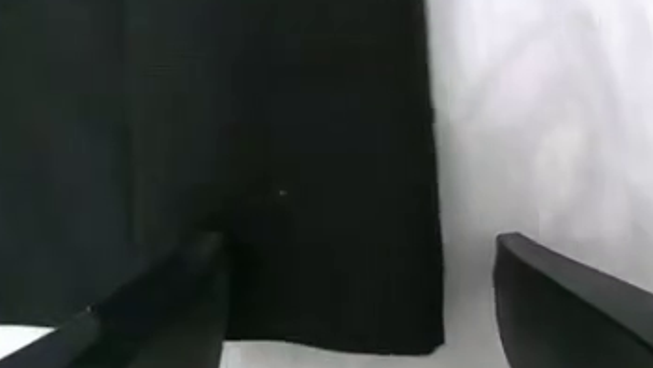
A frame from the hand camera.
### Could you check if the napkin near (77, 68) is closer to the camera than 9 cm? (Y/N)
N

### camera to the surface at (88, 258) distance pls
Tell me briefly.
The camera is 13.0 cm from the surface at (88, 258).

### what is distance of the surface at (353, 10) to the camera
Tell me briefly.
Roughly 11.8 cm from the viewpoint.

